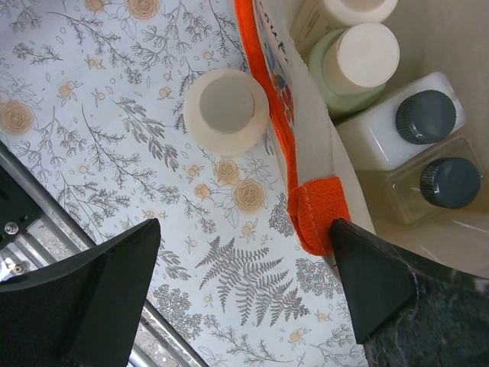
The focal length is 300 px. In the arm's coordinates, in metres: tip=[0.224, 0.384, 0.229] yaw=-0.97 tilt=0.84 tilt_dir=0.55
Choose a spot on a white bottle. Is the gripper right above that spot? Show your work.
White bottle: at (423, 112)
Where the gripper would land: (237, 195)
Error right in the image ≈ 0.120 m
Error up in the image ≈ 0.066 m
Image right, in the arm's axes = (cos(yaw), sin(yaw)) = (cos(-0.97), sin(-0.97)) = (0.565, -0.825)
Image up, in the arm's axes = (-sin(yaw), cos(yaw)) = (0.825, 0.565)
Move = error right * image right + error up * image up = 0.120 * (0.565, -0.825) + 0.066 * (0.825, 0.565) = (0.122, -0.062) m
Target = tip + move = (0.224, 0.384) + (0.122, -0.062) = (0.346, 0.322) m
Distance to move = sqrt(0.122^2 + (-0.062)^2) = 0.137 m
Lined up (within 0.02 m)? 0.137 >= 0.02, so no
